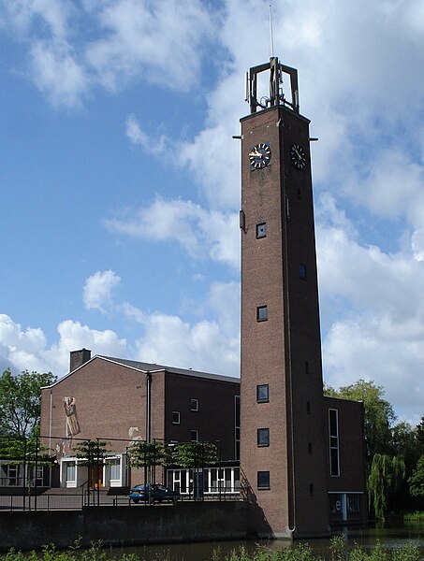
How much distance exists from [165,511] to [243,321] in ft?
38.9

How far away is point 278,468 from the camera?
43.4 meters

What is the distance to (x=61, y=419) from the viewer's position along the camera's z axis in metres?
60.2

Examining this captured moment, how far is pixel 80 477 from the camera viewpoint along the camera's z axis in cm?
5647

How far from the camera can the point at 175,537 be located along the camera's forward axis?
40.8 metres

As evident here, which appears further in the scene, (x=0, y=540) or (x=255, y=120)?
(x=255, y=120)

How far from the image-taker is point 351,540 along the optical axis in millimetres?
40844

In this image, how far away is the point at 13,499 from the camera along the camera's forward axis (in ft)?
148

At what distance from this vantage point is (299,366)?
4500cm

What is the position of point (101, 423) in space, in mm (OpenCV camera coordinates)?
(-7773, 10046, 56781)

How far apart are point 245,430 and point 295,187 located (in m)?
14.6

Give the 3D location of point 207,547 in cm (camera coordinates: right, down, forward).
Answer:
(-22, 1255, 3788)

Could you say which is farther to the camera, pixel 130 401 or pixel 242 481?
pixel 130 401

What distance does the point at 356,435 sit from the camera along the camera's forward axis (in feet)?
197

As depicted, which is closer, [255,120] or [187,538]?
[187,538]

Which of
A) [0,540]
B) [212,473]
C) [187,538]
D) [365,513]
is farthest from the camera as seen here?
[365,513]

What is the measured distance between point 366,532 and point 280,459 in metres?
9.34

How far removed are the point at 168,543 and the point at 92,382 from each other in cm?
2029

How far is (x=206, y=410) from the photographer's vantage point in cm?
5622

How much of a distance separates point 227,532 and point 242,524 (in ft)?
4.01

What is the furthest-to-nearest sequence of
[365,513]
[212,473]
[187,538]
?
[365,513], [212,473], [187,538]

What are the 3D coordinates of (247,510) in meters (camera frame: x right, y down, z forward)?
(1.96, 12.65, 44.41)

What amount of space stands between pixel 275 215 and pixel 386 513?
31965mm
